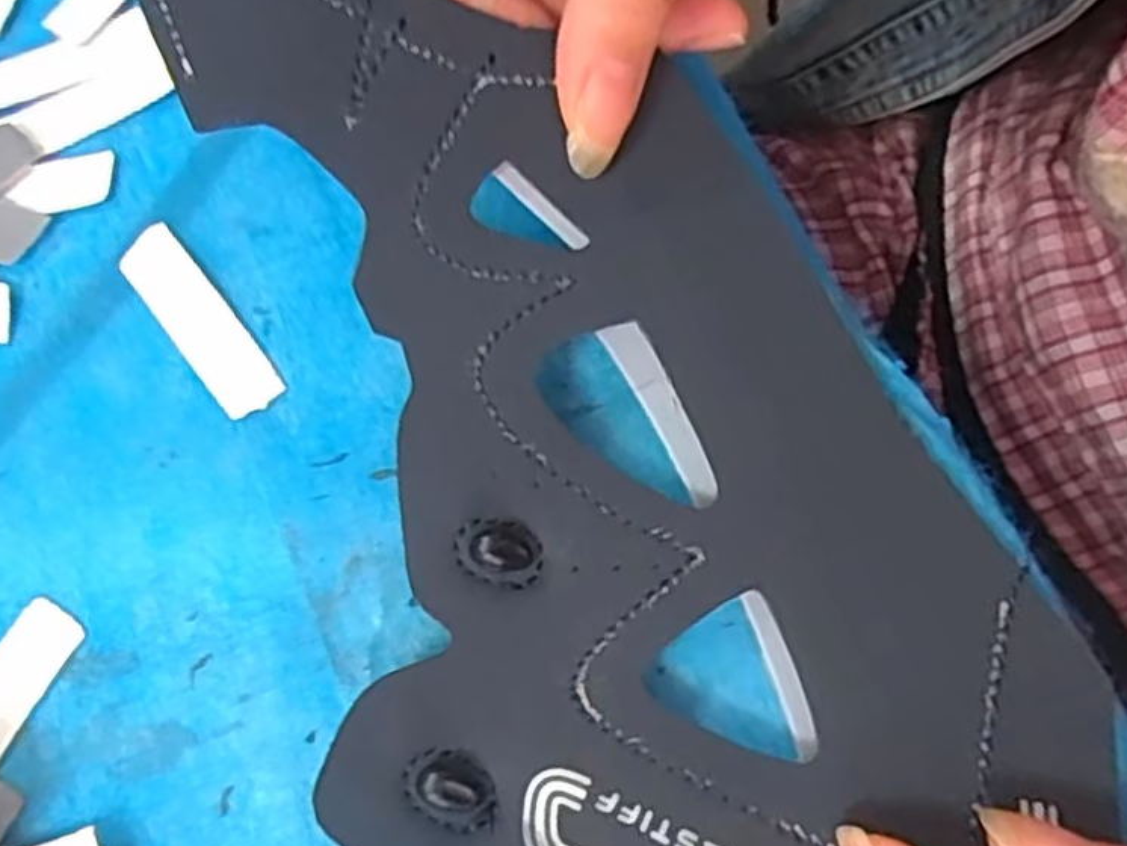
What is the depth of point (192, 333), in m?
0.200
